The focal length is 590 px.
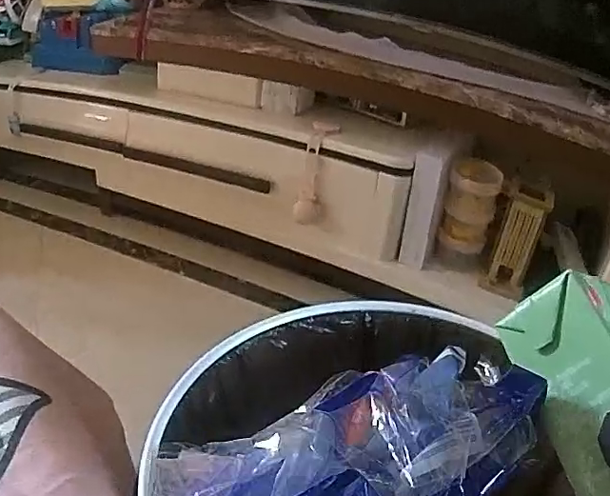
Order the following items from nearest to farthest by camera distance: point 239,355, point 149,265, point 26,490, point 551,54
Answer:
point 26,490 → point 239,355 → point 551,54 → point 149,265

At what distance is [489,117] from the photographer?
0.82 m

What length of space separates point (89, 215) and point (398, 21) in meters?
0.77

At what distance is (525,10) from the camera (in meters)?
0.85

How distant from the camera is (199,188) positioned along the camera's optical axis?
1.10m

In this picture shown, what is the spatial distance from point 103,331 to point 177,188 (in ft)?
1.00

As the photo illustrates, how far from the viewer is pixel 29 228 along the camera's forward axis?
4.076ft

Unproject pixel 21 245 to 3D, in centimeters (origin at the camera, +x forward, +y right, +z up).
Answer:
(119.6, -61.5, 3.2)

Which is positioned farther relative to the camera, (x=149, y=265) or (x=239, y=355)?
(x=149, y=265)

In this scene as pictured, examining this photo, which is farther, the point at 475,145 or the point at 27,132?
the point at 27,132

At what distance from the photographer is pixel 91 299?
1.07 meters

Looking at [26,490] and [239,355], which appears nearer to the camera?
[26,490]

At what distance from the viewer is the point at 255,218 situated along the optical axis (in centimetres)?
107.4

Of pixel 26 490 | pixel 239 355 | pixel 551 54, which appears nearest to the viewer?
pixel 26 490

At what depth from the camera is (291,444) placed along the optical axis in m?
0.13

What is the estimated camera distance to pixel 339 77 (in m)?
0.90

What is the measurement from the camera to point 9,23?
4.073 feet

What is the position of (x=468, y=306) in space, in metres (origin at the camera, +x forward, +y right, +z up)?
(0.933, 0.264, -0.088)

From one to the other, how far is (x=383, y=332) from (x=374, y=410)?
0.594 feet

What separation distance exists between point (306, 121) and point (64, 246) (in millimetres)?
590

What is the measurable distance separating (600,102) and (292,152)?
52.0 cm

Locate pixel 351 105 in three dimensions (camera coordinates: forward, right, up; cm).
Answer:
(100.9, 7.8, 25.0)

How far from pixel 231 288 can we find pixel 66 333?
1.051 feet
